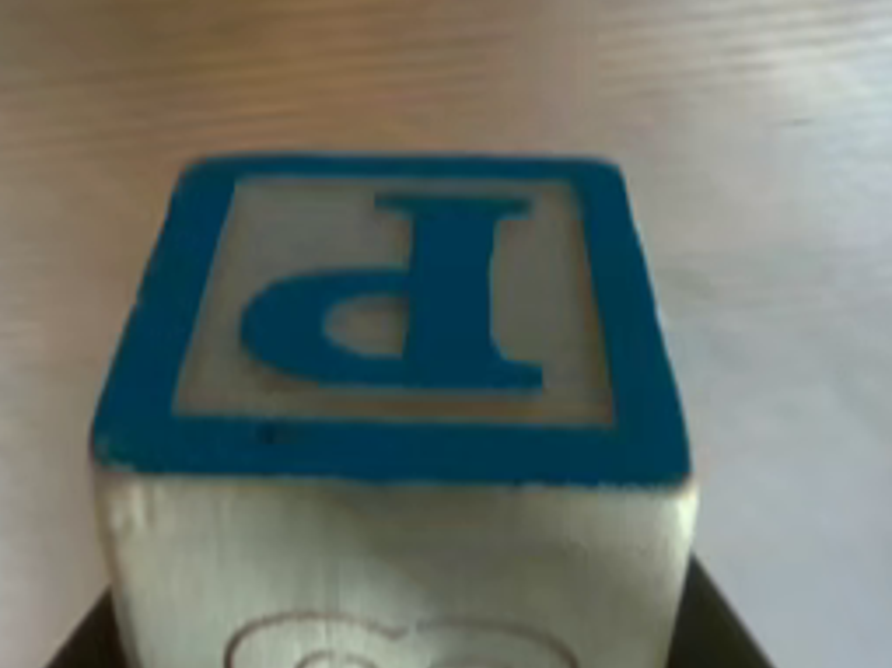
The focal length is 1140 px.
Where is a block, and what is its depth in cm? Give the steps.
Location: (393, 470)
Edges: (96, 480), (690, 480)
Span in pixels = 690 - 96 = 594 px
Physical span ≈ 3.1 cm
Distance = focal length × physical span / span in pixels = 1140 × 3.1 / 594 = 5.9 cm
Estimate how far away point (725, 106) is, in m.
0.115
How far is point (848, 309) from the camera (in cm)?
14.2
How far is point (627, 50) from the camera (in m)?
0.108
